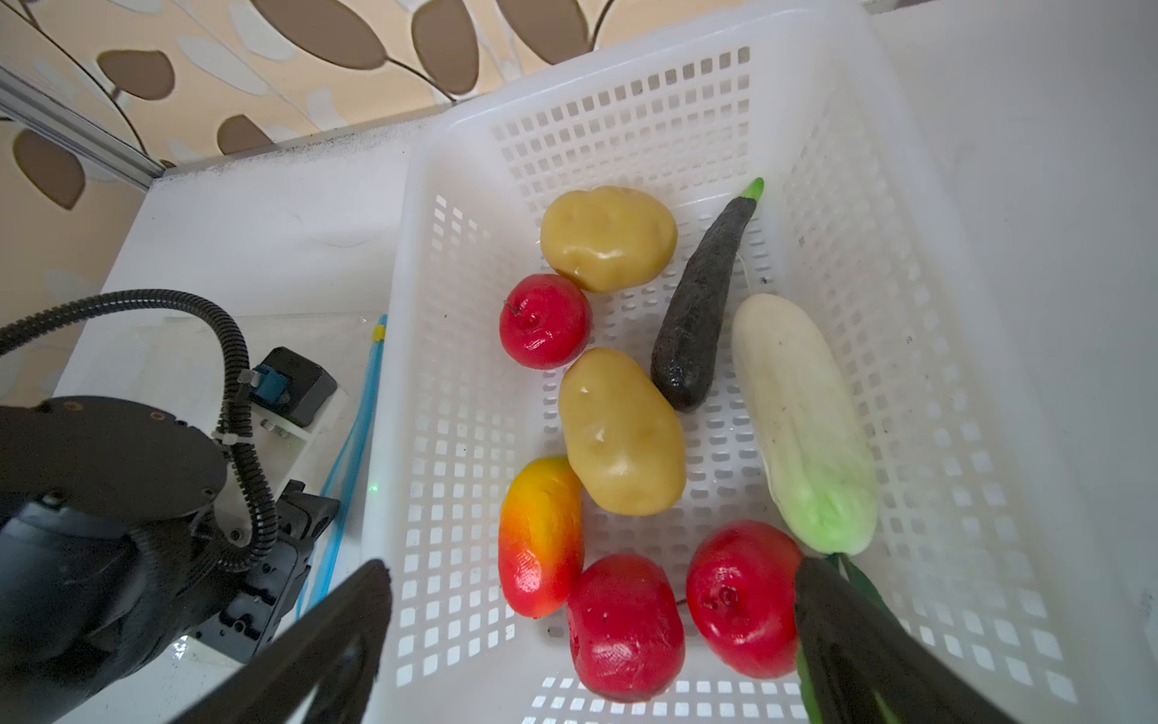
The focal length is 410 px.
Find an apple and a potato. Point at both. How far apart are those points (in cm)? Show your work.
Apple: at (544, 320), depth ≈ 25.3 cm
Potato: at (608, 232), depth ≈ 26.1 cm
Difference in the image plane ≈ 6.7 cm
Depth difference = 26.1 - 25.3 = 0.8 cm
Distance = √(difference in the image plane² + depth difference²) = √(6.7² + 0.8²) = 6.7 cm
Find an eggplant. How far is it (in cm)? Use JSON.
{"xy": [681, 355], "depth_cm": 23.7}
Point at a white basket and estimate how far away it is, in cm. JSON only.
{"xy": [762, 92], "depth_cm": 24.4}
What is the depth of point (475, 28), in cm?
39.5
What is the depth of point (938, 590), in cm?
17.1
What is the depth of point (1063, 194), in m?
0.245
